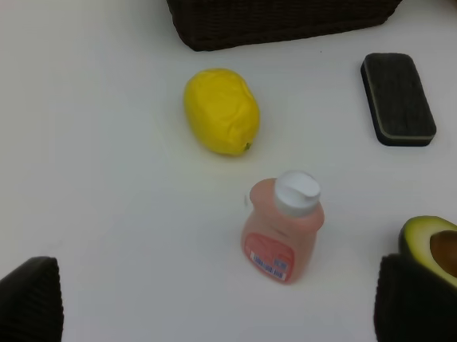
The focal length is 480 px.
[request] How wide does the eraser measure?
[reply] Approx. 2.2 inches.
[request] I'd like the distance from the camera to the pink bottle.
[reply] Approx. 13.1 inches.
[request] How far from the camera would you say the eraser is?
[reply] Approx. 18.2 inches.
